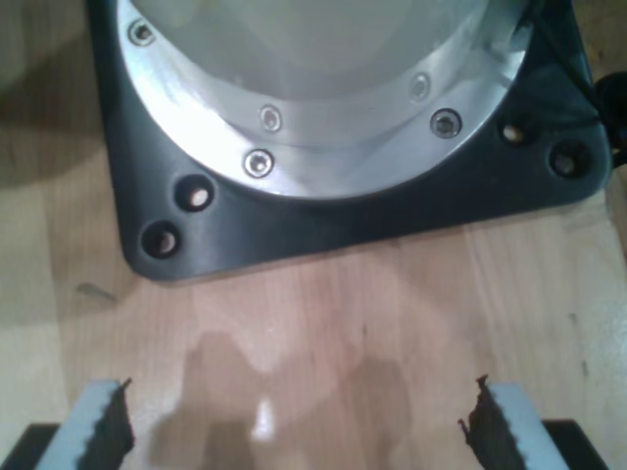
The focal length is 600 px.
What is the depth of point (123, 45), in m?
0.18
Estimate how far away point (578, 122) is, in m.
0.17
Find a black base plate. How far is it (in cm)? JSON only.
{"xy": [323, 225], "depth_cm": 17.6}
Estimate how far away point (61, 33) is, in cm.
19.7
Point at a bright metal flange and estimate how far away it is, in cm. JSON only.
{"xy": [323, 147], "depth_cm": 16.7}
